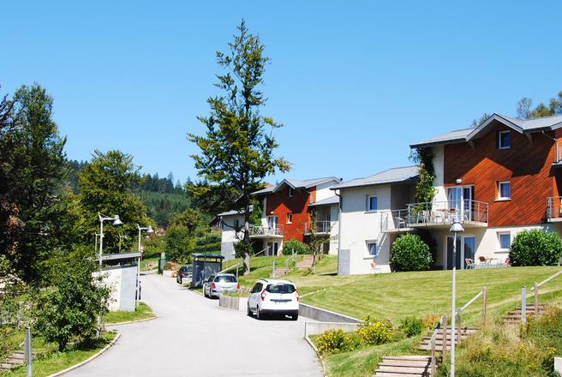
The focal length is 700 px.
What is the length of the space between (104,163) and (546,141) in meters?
48.9

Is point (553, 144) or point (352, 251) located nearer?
point (553, 144)

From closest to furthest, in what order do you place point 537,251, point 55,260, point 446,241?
point 55,260
point 537,251
point 446,241

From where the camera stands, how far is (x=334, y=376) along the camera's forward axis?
1981cm

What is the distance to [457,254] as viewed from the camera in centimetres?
4155

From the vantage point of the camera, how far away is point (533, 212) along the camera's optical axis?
38398mm

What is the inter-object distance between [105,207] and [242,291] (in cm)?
3239

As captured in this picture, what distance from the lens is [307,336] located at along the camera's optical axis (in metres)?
26.9

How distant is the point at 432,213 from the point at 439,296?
11.3m

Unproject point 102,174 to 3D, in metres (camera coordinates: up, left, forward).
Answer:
(1.51, 19.06, 73.37)

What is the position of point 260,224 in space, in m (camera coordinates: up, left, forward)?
(-3.45, 1.96, 67.39)

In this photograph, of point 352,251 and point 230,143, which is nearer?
point 352,251

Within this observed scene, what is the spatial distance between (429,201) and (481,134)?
16.4 ft

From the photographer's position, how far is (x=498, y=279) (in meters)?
32.9

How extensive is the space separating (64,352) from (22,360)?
136cm

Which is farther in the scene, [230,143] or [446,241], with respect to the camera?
[230,143]

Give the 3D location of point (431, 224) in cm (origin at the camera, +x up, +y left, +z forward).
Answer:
(-211, -884, 4162)

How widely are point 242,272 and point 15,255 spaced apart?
24054 mm

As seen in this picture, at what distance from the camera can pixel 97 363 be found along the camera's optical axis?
70.6 ft

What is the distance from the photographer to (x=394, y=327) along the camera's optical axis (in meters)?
25.4

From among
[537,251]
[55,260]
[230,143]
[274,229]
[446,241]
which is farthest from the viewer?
[274,229]

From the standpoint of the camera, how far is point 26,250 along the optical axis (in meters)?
38.5

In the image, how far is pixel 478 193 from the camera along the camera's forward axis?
41.2m
